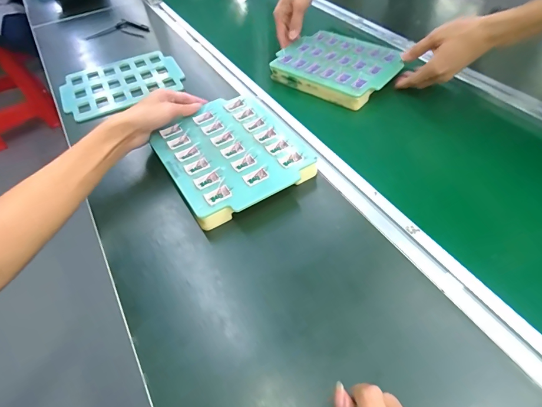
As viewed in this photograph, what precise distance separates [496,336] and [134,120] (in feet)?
1.591

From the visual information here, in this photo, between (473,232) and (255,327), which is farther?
(473,232)

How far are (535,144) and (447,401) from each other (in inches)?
15.89

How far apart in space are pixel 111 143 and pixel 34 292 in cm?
89.8

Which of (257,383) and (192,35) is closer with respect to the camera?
(257,383)

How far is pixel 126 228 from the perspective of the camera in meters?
0.458

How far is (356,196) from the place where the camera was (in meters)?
0.444

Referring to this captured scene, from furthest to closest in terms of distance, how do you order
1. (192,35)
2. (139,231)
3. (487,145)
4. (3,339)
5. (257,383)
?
(3,339)
(192,35)
(487,145)
(139,231)
(257,383)

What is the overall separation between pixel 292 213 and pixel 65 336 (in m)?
0.986

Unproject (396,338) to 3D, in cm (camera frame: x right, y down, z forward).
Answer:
(12.6, 13.5, 34.5)

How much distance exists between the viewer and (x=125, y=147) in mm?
473

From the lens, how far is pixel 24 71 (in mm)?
1566

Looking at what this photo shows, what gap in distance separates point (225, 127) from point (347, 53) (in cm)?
31.9

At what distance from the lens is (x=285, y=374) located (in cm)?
31.6

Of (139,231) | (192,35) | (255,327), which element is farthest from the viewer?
(192,35)

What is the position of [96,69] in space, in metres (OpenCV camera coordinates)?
(-0.359, -0.276, 0.709)

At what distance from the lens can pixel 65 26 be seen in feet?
2.876

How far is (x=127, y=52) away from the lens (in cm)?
78.7

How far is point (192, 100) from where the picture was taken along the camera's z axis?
0.541 meters

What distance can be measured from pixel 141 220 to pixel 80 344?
82.8cm

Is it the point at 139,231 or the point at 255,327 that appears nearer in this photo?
the point at 255,327

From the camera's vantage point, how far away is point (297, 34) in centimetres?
68.7

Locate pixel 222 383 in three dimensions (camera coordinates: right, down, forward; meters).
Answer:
(-0.045, 0.166, 0.317)
